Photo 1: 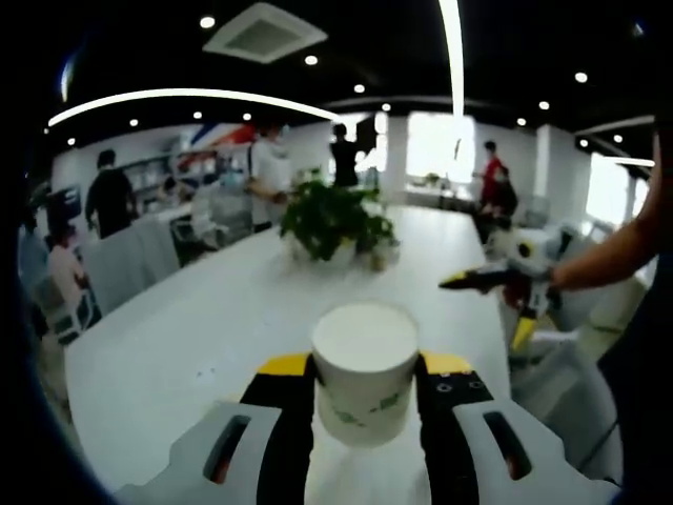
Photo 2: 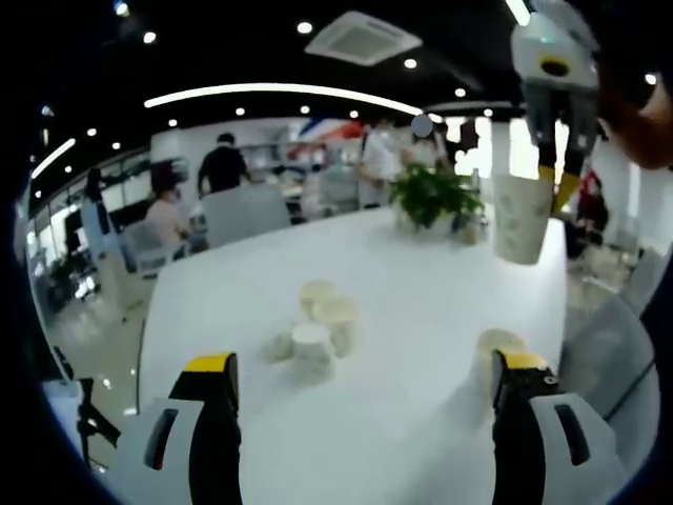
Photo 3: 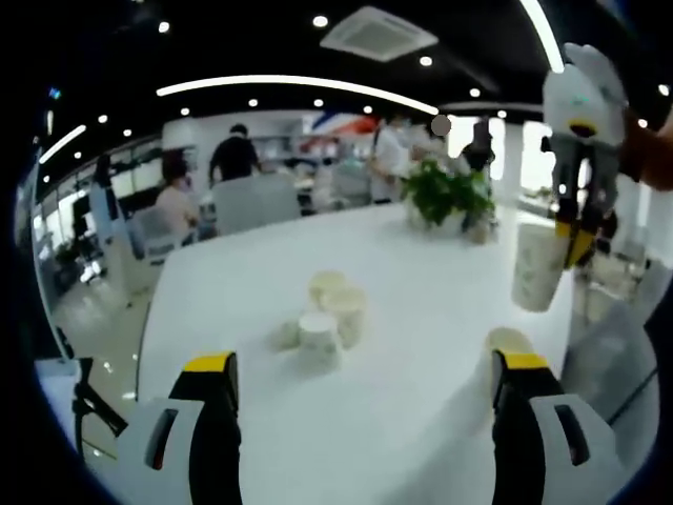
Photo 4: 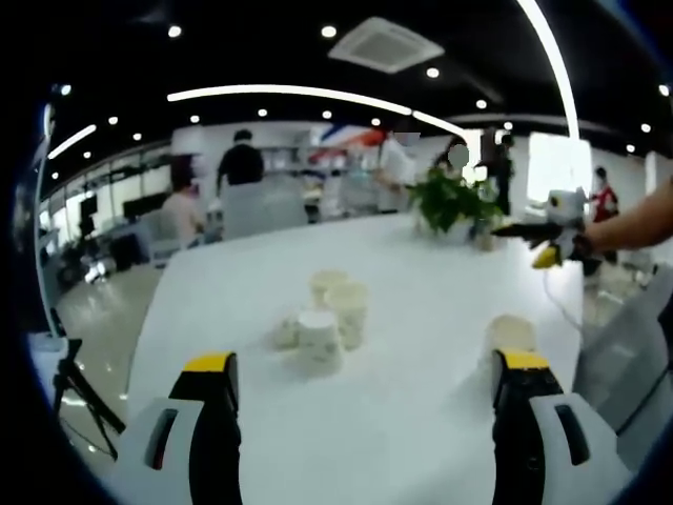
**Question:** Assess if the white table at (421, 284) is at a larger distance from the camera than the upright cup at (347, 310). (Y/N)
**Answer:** Y

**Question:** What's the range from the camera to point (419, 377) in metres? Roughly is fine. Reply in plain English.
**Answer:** I'd estimate 0.28 meters.

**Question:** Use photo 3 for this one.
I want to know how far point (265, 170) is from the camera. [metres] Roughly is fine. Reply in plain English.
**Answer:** Looks like 4.35 meters.

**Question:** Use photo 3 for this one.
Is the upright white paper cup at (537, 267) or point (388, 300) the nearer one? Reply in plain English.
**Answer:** The upright white paper cup at (537, 267) is closest.

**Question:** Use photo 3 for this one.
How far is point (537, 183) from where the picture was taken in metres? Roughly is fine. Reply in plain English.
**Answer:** Roughly 3.54 meters from the viewpoint.

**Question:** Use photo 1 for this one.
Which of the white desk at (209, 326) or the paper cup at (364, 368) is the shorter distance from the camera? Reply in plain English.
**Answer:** The paper cup.

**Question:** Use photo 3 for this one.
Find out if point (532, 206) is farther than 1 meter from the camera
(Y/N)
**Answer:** Y

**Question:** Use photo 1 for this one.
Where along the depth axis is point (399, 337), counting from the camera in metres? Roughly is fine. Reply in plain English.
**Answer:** It's roughly 0.10 meters from the lens.

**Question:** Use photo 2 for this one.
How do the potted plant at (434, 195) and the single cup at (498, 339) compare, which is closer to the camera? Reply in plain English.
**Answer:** Should be the single cup.

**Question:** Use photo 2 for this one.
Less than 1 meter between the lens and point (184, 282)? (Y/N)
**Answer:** Y

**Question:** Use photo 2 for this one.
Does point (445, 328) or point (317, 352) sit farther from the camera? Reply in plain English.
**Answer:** Point (445, 328) is deeper.

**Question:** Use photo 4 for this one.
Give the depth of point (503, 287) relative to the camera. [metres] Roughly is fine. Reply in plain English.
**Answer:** 0.50 meters or so.

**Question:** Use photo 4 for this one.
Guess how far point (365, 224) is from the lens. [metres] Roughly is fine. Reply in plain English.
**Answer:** It's about 1.17 meters away.

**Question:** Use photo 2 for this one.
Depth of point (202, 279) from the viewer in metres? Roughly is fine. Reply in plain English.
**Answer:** Approximately 0.61 meters.

